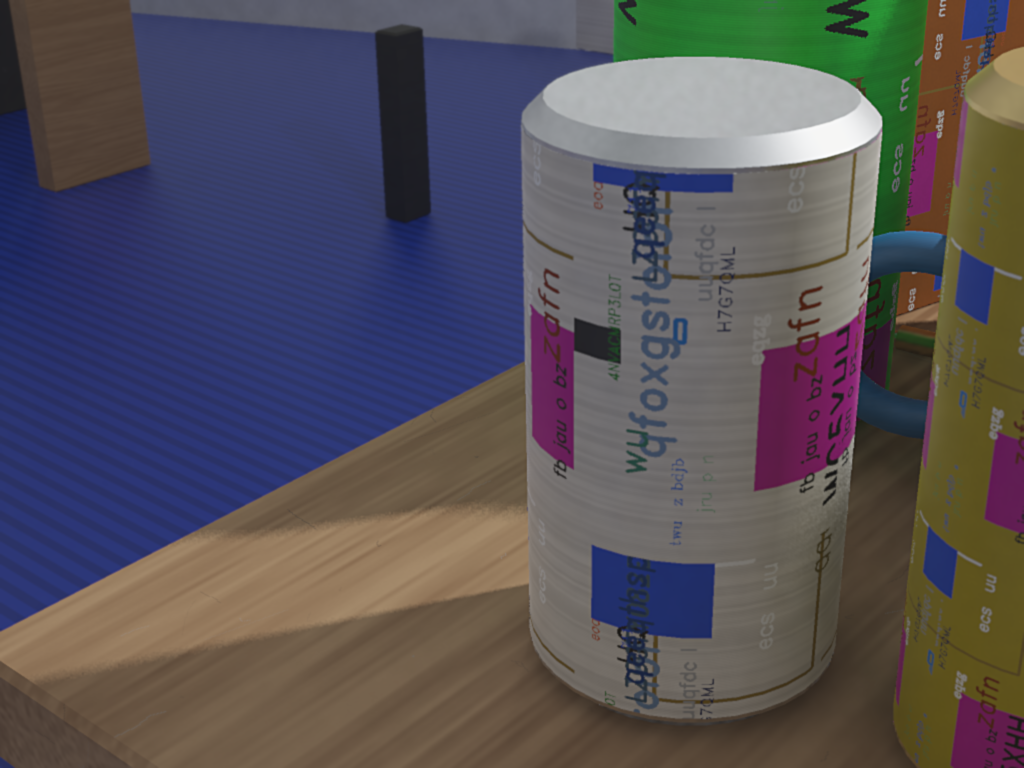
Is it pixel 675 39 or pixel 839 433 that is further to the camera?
pixel 675 39

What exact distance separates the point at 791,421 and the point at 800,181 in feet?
0.150

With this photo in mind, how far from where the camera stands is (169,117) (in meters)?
3.241

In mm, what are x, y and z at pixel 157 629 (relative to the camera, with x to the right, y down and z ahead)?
(-80, 55, 332)

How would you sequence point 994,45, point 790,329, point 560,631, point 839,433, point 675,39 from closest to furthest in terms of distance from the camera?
1. point 790,329
2. point 839,433
3. point 560,631
4. point 675,39
5. point 994,45

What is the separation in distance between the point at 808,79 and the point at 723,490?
0.261ft

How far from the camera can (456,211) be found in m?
2.632

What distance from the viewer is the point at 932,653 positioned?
268 millimetres

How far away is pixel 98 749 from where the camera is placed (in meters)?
0.301

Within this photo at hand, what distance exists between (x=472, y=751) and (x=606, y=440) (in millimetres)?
70

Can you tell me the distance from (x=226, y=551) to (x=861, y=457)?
6.68 inches

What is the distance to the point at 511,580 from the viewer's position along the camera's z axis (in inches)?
13.68

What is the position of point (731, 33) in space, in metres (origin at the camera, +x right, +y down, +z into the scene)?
(0.052, -0.084, 0.353)

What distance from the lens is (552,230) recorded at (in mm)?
264

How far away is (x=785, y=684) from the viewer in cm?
29.5

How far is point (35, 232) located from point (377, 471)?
2336mm

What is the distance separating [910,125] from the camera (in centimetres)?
38.0

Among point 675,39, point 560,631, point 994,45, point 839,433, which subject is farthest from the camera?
point 994,45

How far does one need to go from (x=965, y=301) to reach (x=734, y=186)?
0.042 m

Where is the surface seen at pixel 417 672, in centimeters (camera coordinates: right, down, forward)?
(-2.0, 6.2, 31.6)

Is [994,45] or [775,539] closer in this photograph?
[775,539]

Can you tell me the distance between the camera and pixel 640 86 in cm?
27.7
